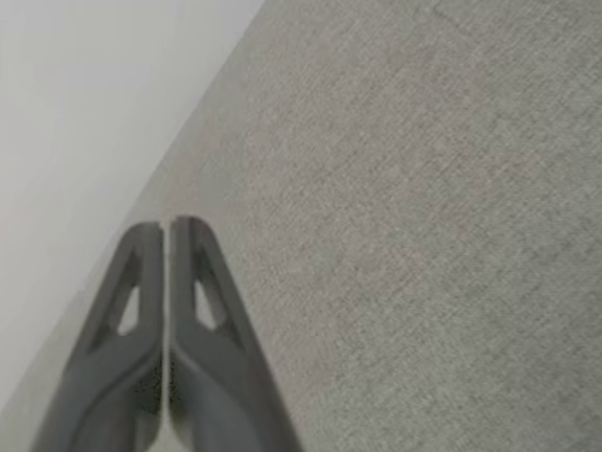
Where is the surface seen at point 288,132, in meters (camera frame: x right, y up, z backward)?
(-0.006, 0.041, -0.320)

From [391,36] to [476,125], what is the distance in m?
0.070

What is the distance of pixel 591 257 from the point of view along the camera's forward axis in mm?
192

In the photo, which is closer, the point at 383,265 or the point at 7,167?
the point at 383,265

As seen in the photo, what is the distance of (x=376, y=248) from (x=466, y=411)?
62 millimetres

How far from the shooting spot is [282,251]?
0.291 m

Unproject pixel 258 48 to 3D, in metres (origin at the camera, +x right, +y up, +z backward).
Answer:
(-0.022, 0.097, -0.386)

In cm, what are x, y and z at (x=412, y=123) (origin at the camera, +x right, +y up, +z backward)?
(3.8, 3.6, -25.5)

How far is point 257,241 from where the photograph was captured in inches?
12.24

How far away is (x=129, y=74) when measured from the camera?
1.847ft

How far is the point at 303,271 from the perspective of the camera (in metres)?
0.276

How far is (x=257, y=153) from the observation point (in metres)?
0.340

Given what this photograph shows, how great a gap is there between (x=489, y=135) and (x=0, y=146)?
1.482ft

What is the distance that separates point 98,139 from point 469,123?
0.418 metres

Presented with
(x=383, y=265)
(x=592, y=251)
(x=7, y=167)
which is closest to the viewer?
(x=592, y=251)

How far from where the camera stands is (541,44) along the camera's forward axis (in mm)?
222

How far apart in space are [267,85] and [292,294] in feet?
0.420

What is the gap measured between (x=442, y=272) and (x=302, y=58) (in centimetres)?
15.2

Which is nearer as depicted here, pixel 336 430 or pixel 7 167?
pixel 336 430

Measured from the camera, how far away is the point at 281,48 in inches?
14.29

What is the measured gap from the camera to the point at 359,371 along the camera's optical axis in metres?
0.240

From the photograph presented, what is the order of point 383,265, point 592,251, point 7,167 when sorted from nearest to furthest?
point 592,251 < point 383,265 < point 7,167
